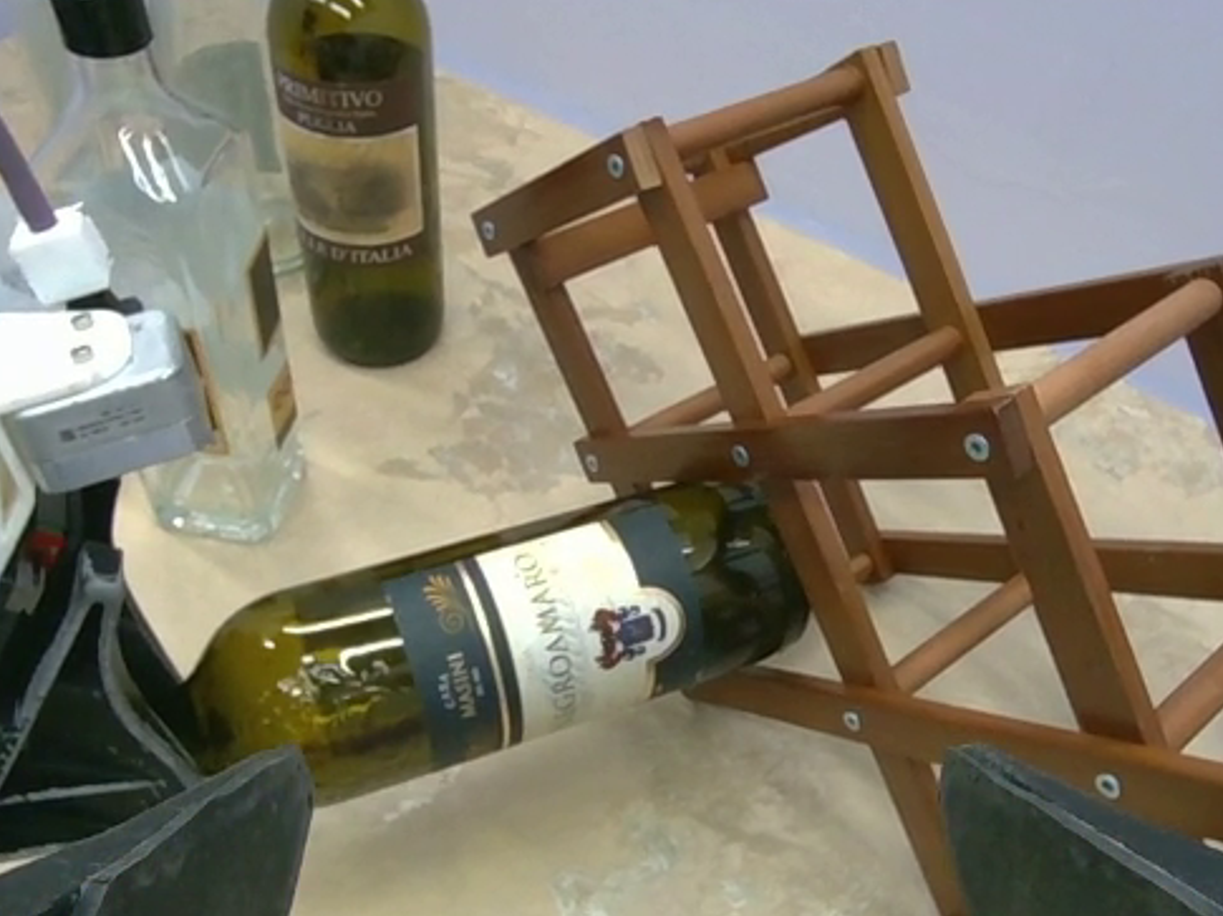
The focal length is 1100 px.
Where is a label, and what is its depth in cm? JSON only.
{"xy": [553, 627], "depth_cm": 36.2}
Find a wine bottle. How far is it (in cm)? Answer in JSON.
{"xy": [432, 657], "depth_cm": 34.9}
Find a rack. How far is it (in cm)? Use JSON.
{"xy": [656, 195], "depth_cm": 34.9}
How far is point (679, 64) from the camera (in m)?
0.744
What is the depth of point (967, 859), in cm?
13.4
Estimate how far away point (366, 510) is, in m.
0.546
